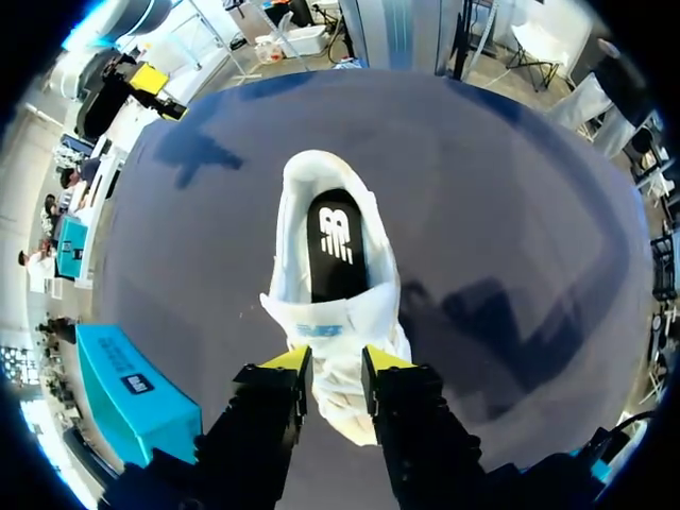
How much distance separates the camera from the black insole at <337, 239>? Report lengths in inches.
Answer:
8.6 inches
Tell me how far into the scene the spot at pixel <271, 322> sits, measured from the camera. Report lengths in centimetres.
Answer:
26.1 centimetres
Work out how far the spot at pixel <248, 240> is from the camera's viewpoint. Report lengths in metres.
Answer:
0.286 metres
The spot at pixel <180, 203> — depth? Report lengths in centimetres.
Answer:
33.4 centimetres
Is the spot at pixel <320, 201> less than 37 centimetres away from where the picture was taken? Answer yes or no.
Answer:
yes
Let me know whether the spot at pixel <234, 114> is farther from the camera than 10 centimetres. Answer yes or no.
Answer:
yes
